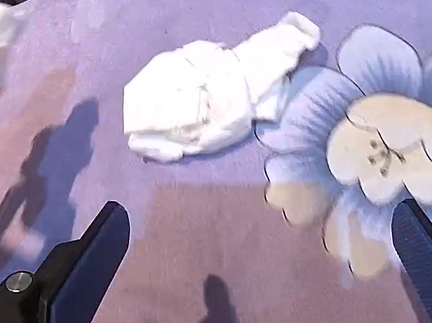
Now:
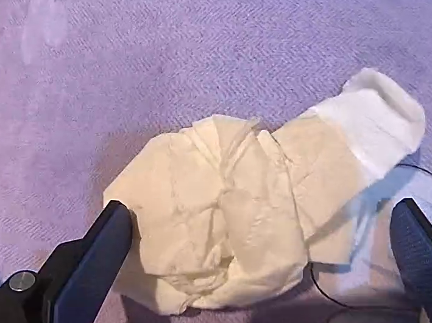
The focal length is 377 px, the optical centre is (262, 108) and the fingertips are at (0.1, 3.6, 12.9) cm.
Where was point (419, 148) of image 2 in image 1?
[324, 55]
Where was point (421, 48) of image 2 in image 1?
out of view
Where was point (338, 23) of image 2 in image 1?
out of view
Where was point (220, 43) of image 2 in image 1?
[201, 11]
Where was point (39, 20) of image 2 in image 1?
[84, 13]
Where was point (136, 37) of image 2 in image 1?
[150, 15]
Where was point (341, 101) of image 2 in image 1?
[271, 31]
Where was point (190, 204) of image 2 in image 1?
[184, 85]
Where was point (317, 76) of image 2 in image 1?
[260, 21]
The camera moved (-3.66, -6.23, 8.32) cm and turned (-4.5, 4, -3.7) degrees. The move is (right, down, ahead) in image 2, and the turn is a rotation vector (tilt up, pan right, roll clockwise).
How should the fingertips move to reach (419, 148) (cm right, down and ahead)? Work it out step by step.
Same point in image 1: (324, 55)
Lens distortion: significant, but it mostly cancels in the depth
Without the rotation = (324, 55) rotated by (4.5, -4, 3.7) degrees = (302, 28)
Shift in y = 28 - 148 = -120 px
Pixels from centre = 28 - 108 = -80 px
Depth = (focal length * move down - pixels from centre * move ahead) / shift = (377 * (-6.23) - (-80) * 8.32) / (-120) = (-2348.71 - (-665.6)) / (-120) = -1683.11 / (-120) = 14.0 cm
Right of the camera: about 6.2 cm
Down from the camera: about 1.6 cm
From the fingertips = (right, down, depth) - fingertips = (6.2, 1.6, 14.0) - (0.1, 3.6, 12.9) = (6.1, -2.0, 1.1) cm
Between the fingers? no
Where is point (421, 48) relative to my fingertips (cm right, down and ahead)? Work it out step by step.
Same point in image 1: out of view, so can't triangulate
Depth by eye: about 15.7 cm
Right of the camera: about 7.1 cm
Down from the camera: about -2.7 cm
From the fingertips = (right, down, depth) - fingertips = (7.1, -2.7, 15.7) - (0.1, 3.6, 12.9) = (7.0, -6.3, 2.8) cm
Between the fingers? no
